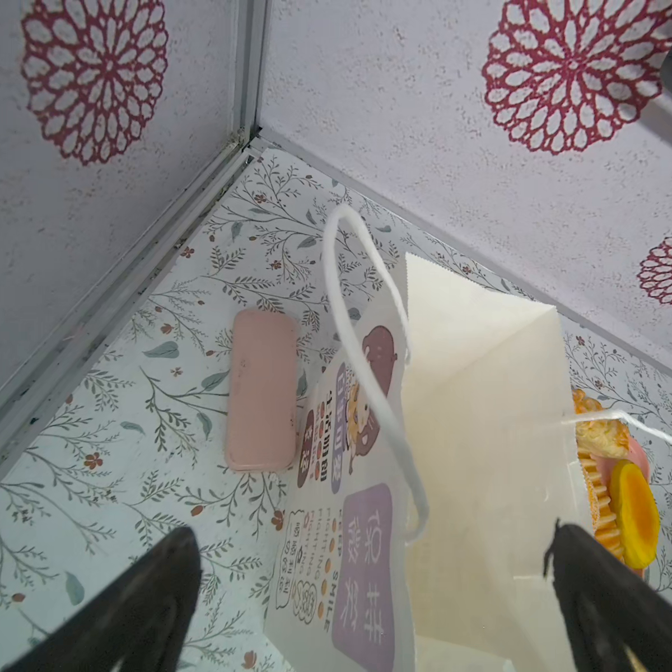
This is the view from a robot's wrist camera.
Prompt: Current distance from fingertips to the small pink case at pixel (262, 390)? I need it in centimetres. Round it.
Response: About 33 cm

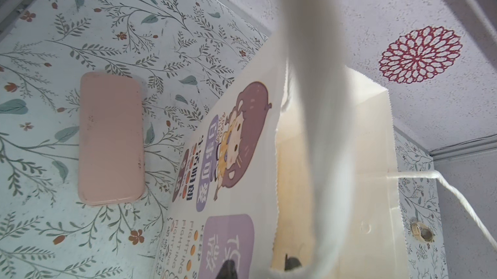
Prompt: Current distance from fingertips to the flat pink case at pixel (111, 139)? I need it in centimetres. Round it.
Response: About 28 cm

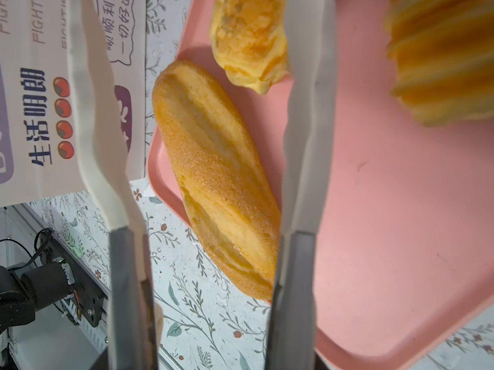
Prompt: Current distance from fingertips to the ridged loaf at pixel (484, 41)? I need it in centimetres. Round it.
Response: About 16 cm

